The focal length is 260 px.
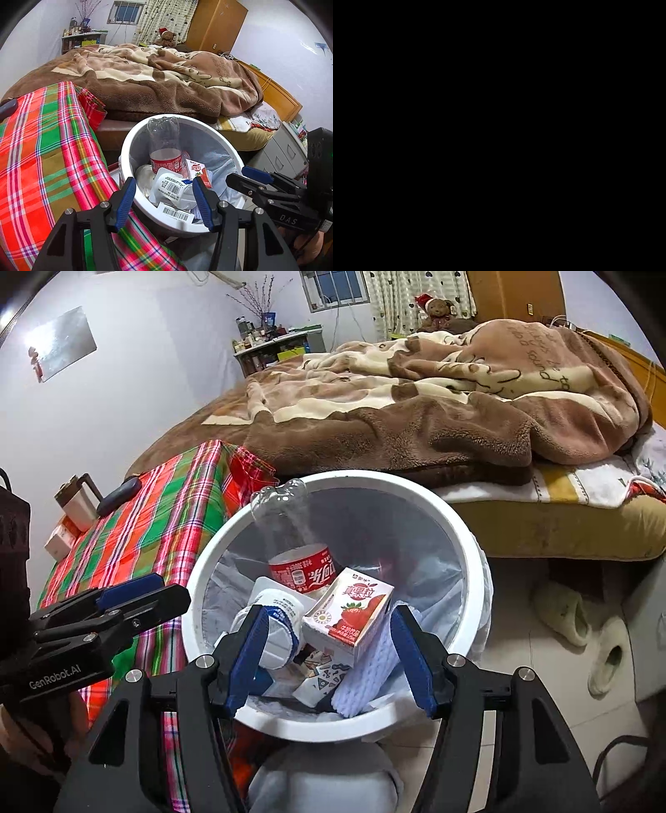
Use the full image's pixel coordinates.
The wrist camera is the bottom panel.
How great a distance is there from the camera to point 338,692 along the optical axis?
19.6 centimetres

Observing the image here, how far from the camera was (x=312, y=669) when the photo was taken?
206mm

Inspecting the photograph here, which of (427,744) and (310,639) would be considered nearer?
(310,639)

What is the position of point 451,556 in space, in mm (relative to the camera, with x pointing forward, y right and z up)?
(186, 99, -8)

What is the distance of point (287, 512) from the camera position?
0.226m

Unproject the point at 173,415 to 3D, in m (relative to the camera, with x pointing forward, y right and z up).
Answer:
(1.314, -1.010, 0.873)

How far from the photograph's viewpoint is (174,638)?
0.182m

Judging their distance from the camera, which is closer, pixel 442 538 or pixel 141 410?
pixel 442 538

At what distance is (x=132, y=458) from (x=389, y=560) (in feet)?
4.977

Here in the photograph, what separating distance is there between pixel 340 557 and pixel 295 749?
8.61 inches

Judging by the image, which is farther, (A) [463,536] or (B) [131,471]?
(B) [131,471]

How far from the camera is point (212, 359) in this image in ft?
4.952

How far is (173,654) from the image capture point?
172 millimetres

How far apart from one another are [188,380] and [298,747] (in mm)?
2048

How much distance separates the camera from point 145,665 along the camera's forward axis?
6.56 inches

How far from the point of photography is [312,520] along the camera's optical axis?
11.25 inches

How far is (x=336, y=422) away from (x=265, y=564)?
32.4 cm
